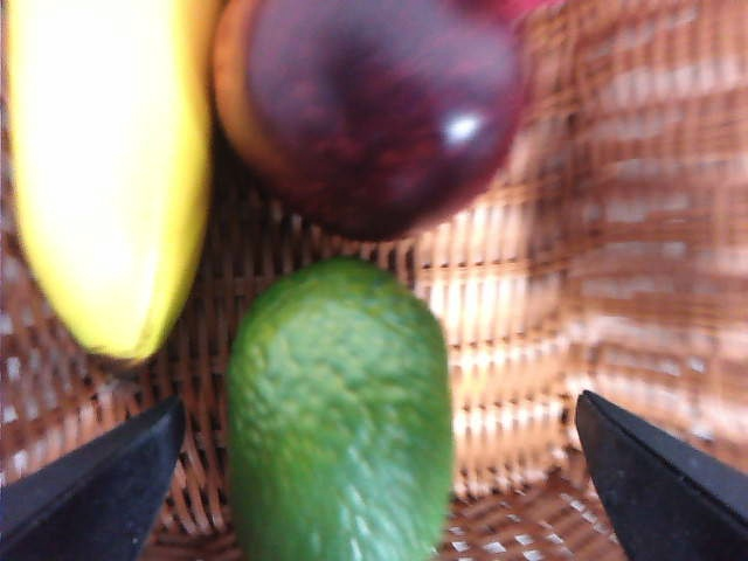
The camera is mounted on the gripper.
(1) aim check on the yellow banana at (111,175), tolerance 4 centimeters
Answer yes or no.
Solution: No.
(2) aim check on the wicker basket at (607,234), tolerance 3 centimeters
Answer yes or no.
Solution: No.
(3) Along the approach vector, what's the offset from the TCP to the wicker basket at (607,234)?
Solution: It's 0.04 meters.
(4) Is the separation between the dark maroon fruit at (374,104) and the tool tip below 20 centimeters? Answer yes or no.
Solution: Yes.
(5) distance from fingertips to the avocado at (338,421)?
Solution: It measures 0.02 meters.
